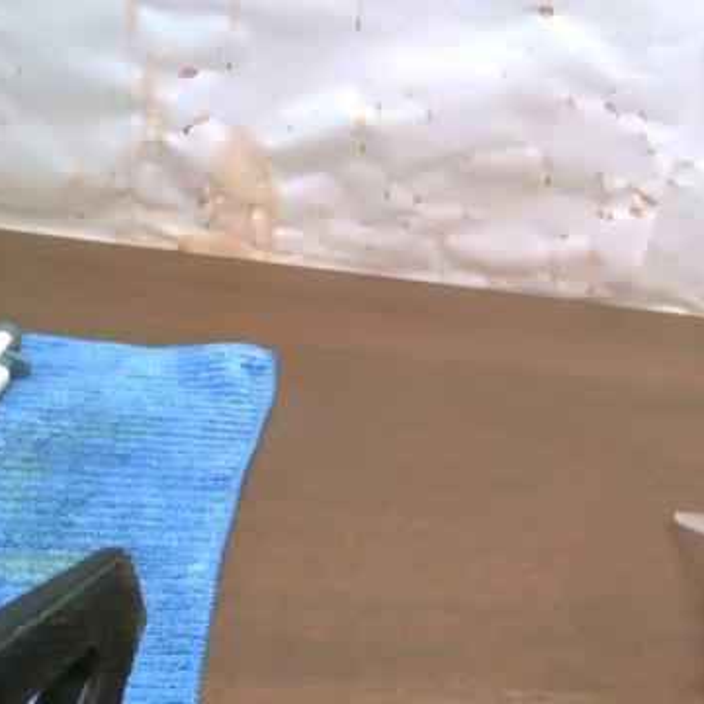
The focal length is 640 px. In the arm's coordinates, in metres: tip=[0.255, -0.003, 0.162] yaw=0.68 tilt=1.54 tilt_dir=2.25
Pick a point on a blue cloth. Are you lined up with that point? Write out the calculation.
Blue cloth: pixel (100, 460)
Spot straight below the gripper: below the picture
Gap right in the picture ≈ -0.159 m
Gap up in the picture ≈ 0.193 m
Picture right, in the arm's axes = (cos(yaw), sin(yaw)) = (cos(0.68), sin(0.68)) = (0.778, 0.629)
Picture up, in the arm's axes = (-sin(yaw), cos(yaw)) = (-0.629, 0.778)
Move = gap right × picture right + gap up × picture up = -0.159 × (0.778, 0.629) + 0.193 × (-0.629, 0.778) = (-0.245, 0.050) m
Target = tip + move = (0.255, -0.003) + (-0.245, 0.050) = (0.010, 0.047) m
Length of the move = √((-0.245)² + 0.050²) = 0.250 m
Lined up (within 0.02 m)? 0.250 ≥ 0.02, so no
